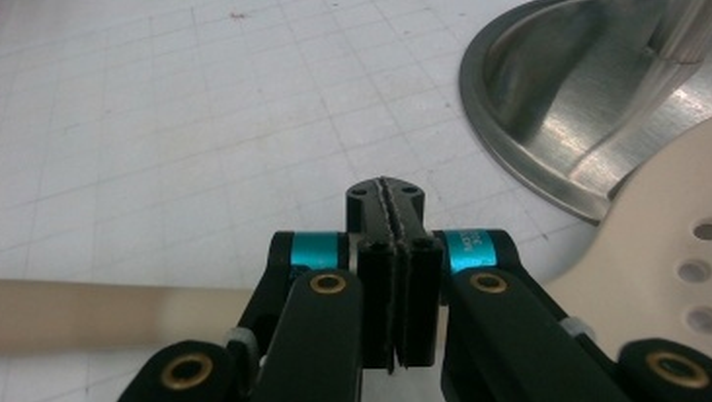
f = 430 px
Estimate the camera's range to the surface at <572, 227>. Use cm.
13.7 centimeters
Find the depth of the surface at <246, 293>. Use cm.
11.1 centimeters
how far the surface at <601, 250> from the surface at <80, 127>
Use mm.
205 millimeters
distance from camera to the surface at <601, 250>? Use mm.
120 millimeters
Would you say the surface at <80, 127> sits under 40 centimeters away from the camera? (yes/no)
Yes
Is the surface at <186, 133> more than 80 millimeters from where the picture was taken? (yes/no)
Yes
